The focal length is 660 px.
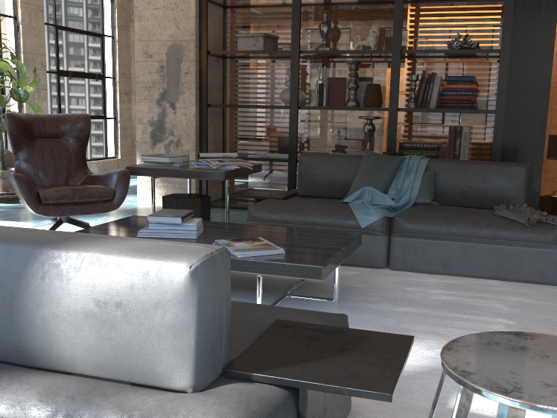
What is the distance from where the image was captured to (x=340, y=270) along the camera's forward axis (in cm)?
423

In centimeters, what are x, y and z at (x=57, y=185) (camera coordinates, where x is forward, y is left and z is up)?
(482, 161, 17)

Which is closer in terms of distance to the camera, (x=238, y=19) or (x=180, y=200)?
(x=180, y=200)

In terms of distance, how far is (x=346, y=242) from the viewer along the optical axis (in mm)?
3536

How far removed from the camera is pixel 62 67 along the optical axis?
9.33 m

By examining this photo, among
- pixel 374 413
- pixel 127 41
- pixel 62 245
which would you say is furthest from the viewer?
pixel 127 41

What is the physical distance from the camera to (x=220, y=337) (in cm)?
155

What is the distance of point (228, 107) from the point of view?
7.21 metres

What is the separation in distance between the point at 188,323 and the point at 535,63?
5020 mm

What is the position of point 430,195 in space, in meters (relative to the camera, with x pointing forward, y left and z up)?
(4.53, -1.04, 0.09)

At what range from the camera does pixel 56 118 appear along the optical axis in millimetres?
5262

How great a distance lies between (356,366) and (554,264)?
2731 mm

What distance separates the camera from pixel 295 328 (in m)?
1.90

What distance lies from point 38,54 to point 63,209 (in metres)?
4.89

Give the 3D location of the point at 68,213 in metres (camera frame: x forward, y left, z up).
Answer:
(4.59, 1.46, -0.03)

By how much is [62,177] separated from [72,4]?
5159 millimetres

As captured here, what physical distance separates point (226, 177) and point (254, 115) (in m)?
2.52

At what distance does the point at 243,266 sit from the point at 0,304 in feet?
5.22

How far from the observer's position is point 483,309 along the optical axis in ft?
11.3

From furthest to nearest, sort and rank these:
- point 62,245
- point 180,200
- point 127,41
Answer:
point 127,41 → point 180,200 → point 62,245

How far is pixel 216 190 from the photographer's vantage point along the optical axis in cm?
720

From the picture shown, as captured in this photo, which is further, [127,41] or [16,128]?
[127,41]

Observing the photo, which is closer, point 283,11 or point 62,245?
point 62,245
